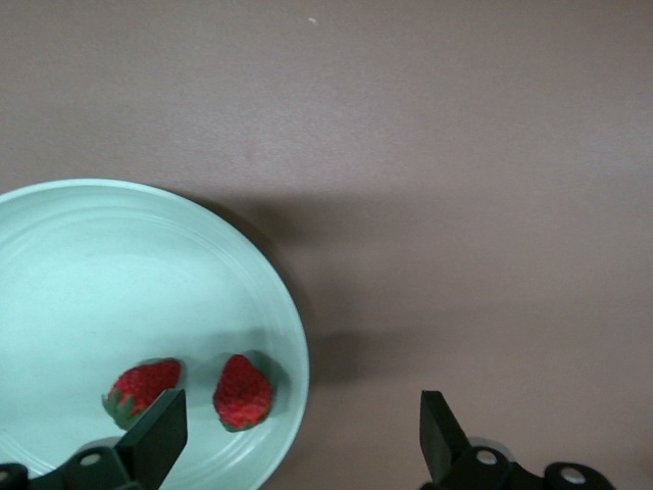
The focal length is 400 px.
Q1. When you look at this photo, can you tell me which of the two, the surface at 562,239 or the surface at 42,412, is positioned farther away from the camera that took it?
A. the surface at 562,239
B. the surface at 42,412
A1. A

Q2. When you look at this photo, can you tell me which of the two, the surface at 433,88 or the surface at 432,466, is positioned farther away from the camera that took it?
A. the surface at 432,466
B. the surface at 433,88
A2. B

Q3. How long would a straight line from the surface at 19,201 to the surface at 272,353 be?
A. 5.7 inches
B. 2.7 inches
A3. A

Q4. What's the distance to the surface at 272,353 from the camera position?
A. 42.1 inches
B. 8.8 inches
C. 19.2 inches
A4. B

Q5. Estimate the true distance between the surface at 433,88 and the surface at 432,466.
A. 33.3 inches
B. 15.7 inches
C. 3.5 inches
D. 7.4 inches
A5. D

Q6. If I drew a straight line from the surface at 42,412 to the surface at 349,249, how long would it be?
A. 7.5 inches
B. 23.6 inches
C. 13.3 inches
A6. A

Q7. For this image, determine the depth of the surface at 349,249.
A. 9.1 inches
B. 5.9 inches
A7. A

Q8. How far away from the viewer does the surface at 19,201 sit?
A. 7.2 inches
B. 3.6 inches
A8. A

